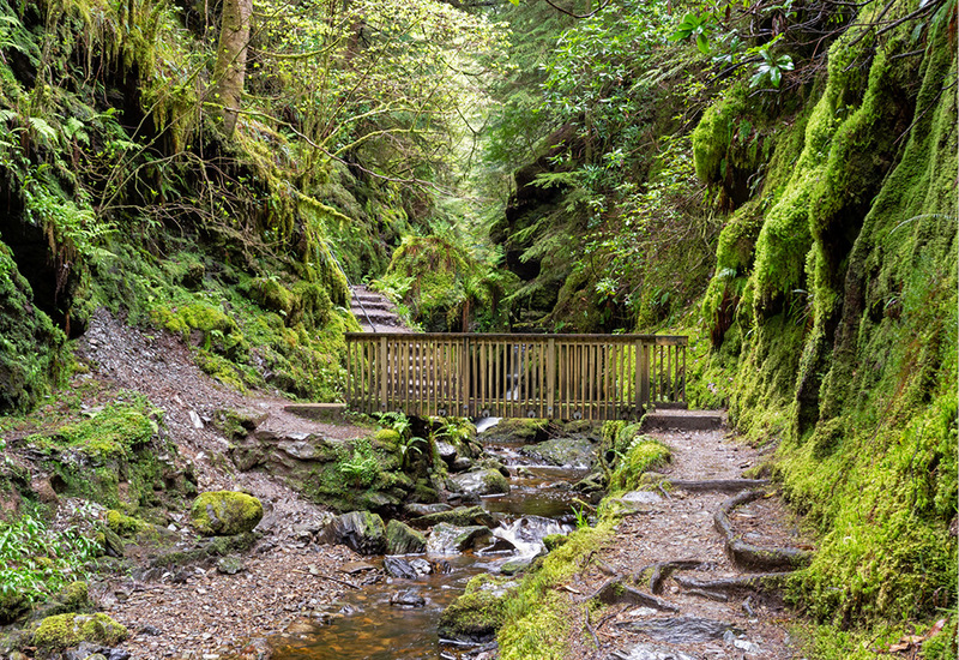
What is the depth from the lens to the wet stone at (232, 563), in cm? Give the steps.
Edge pixels: (216, 565), (245, 565)
True size parallel to the image plane: about 32.7 cm
Apparent size = 245 - 216 = 29 px
Focal length: about 630 px
Depth = focal length * true size / apparent size = 630 * 32.7 / 29 = 710.4 cm
